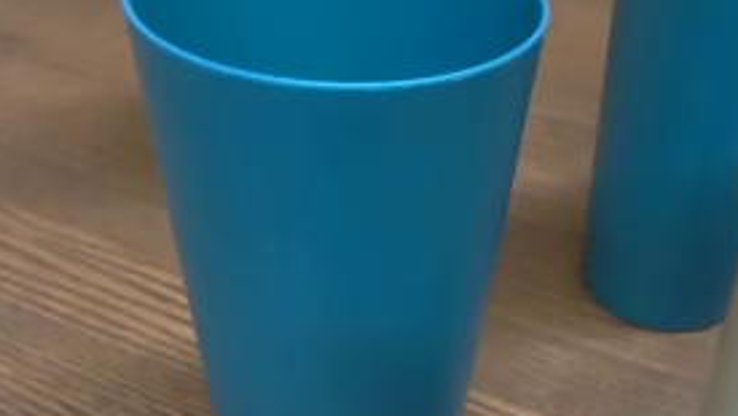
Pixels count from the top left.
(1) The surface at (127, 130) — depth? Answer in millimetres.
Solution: 456 mm, roughly.
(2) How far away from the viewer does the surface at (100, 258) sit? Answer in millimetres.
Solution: 376 mm from the camera.
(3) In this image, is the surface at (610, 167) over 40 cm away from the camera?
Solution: Nope.
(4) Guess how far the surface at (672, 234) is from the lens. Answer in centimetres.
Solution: That's 31.1 cm.
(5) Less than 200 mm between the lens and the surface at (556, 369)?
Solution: Nope.
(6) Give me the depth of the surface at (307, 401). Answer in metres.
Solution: Depth: 0.211 m.
